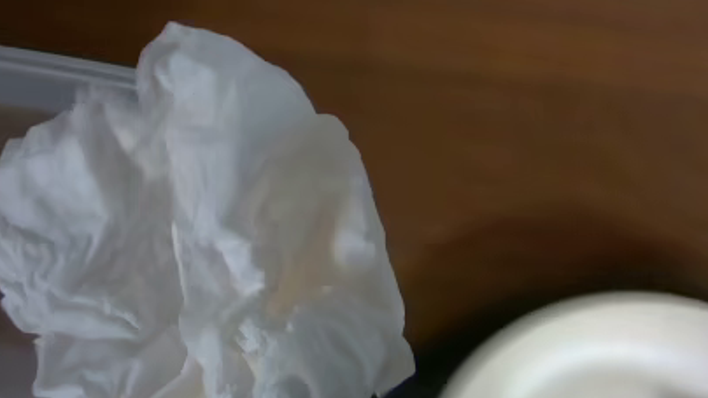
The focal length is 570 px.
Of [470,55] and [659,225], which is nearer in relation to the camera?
[659,225]

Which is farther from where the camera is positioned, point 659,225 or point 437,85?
point 437,85

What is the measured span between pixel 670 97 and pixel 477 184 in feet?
0.387

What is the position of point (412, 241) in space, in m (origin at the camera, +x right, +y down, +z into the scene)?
(0.034, 0.025, 0.341)

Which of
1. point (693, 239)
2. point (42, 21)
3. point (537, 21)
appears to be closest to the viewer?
point (693, 239)

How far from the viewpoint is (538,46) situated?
0.344m

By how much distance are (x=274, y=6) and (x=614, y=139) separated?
23.1 centimetres

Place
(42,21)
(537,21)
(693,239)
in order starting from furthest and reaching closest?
(42,21)
(537,21)
(693,239)

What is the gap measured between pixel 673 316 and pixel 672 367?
3.7cm

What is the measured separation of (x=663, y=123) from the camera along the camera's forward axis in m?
0.324

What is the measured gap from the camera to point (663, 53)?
0.330 meters

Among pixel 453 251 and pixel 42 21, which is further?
pixel 42 21

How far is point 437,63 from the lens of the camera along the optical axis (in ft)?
1.165

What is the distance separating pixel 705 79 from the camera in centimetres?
32.4

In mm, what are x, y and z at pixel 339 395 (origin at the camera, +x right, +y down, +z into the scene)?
(-2, 28, 80)

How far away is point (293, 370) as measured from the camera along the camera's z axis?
8.4 cm

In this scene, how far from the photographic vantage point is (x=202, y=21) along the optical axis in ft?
1.286

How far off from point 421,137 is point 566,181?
0.088 m

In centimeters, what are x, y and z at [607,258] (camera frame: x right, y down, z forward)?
(14.0, 3.3, 31.9)

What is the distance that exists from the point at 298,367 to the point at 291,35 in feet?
1.059

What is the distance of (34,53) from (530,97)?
345 millimetres

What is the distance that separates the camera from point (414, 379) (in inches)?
12.62

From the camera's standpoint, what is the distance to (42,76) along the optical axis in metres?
0.393
